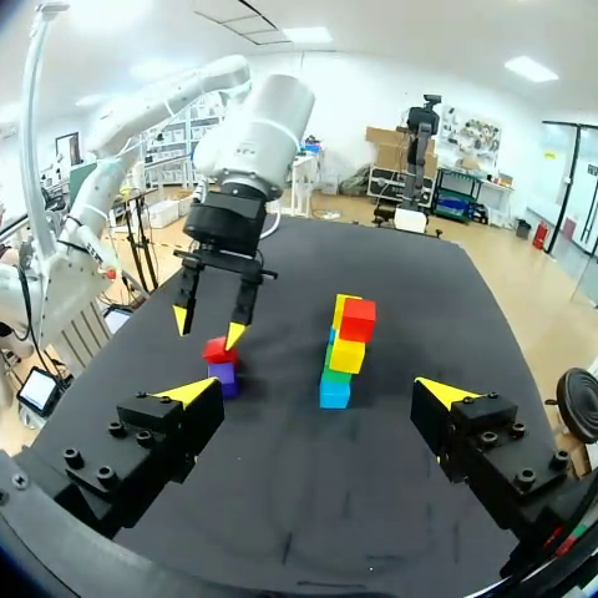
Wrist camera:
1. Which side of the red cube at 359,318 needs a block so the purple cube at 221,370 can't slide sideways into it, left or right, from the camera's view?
Left.
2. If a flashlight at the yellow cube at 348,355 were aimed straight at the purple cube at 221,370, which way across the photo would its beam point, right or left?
Left.
